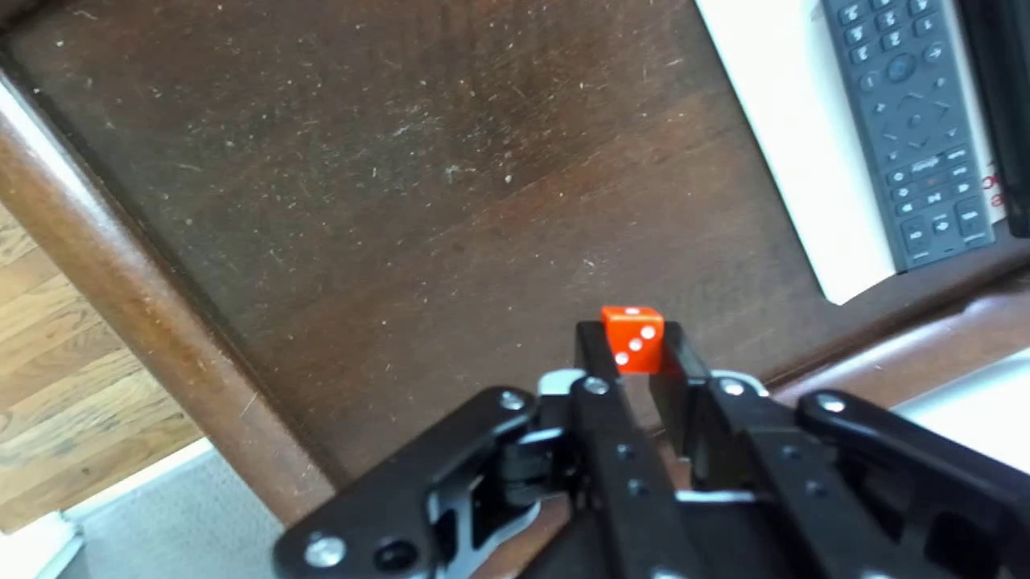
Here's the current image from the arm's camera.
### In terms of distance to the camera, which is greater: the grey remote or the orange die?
grey remote

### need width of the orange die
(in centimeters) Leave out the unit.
1.4

